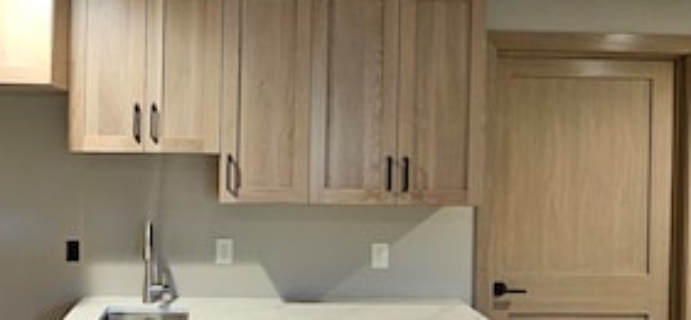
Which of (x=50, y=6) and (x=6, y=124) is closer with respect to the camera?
(x=50, y=6)

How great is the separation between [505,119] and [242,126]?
1.23m

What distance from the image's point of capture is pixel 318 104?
2.69 m

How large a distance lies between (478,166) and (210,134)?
103cm

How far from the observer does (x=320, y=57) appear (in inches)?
106

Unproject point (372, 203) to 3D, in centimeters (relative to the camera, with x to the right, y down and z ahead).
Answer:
(9, 16, 276)

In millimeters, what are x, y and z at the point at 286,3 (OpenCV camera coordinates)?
(-231, -589, 2644)

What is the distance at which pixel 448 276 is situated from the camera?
320 centimetres

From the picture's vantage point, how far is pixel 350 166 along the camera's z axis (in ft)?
8.97

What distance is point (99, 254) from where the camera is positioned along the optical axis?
114 inches

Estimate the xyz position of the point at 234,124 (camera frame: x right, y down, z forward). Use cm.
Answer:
(-43, -14, 264)

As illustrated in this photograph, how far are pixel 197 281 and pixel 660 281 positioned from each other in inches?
80.7

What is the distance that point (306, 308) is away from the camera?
2903 millimetres

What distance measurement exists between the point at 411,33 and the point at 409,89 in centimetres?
22

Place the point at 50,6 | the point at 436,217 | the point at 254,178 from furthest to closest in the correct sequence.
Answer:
the point at 436,217, the point at 254,178, the point at 50,6

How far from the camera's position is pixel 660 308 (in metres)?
3.41

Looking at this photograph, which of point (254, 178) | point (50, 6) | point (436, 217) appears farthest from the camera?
point (436, 217)

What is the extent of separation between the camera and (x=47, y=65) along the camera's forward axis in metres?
2.26

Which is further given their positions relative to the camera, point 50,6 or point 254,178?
point 254,178

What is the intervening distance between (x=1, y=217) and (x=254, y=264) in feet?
3.59

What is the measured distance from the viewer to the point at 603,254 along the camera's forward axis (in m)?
3.37

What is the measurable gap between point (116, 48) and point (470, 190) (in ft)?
4.75

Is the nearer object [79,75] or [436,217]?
[79,75]
